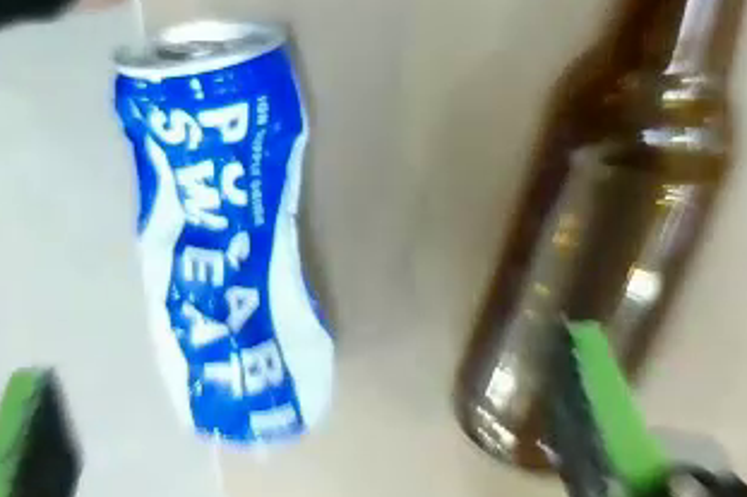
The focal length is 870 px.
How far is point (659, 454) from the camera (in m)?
0.104
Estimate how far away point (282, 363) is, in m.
0.260
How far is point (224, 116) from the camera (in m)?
0.236
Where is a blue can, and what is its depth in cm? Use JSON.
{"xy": [210, 104], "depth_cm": 23.4}
